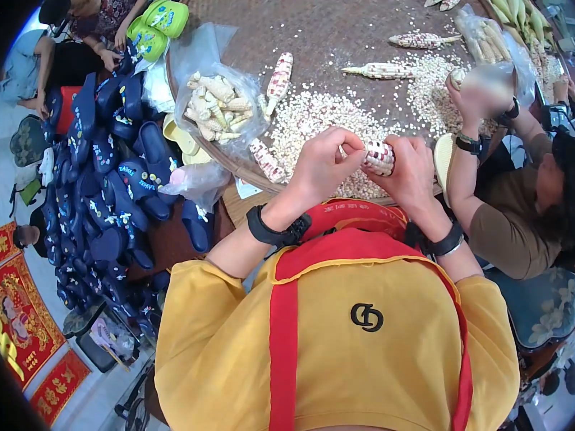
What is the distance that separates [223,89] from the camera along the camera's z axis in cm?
48.7

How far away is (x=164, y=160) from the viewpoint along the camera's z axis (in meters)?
0.598

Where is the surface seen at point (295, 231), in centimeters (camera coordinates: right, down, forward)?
(1.1, 2.4, 31.6)

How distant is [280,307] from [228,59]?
2.294 feet

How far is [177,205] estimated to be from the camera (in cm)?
75.4

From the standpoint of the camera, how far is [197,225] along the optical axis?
703 mm

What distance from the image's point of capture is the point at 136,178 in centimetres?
61.7

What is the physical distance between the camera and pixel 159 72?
53.8 centimetres

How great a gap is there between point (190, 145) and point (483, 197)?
872 mm

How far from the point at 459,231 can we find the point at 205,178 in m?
0.508

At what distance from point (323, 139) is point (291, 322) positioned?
189mm

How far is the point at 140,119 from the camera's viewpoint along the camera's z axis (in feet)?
1.842

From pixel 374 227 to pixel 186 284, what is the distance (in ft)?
0.972

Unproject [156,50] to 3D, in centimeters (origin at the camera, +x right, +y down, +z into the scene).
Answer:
(-44.3, -52.5, 46.3)

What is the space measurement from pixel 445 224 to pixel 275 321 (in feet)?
0.873

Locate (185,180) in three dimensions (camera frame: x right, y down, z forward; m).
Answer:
(-0.223, -0.075, 0.438)

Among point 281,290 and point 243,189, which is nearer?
point 281,290

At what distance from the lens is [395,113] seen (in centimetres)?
50.6

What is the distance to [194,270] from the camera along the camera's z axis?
274 millimetres
